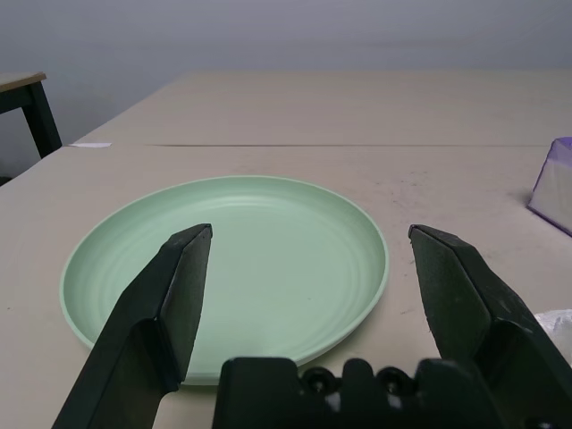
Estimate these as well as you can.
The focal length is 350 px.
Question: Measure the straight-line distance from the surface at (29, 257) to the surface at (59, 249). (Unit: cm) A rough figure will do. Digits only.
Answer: 2

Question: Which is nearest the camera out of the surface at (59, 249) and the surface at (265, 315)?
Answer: surface at (265, 315)

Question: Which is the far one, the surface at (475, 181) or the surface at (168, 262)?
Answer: surface at (475, 181)

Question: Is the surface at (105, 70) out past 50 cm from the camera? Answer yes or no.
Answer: yes

